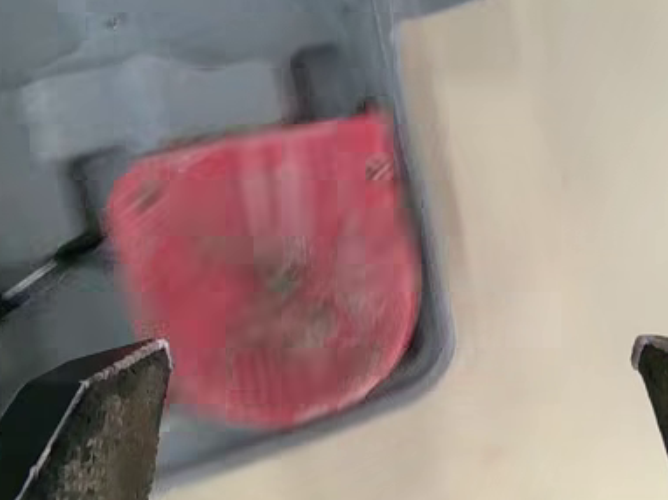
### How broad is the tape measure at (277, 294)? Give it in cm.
Around 6.0 cm, I'd say.

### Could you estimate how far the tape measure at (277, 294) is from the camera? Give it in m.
It's roughly 0.139 m from the lens.

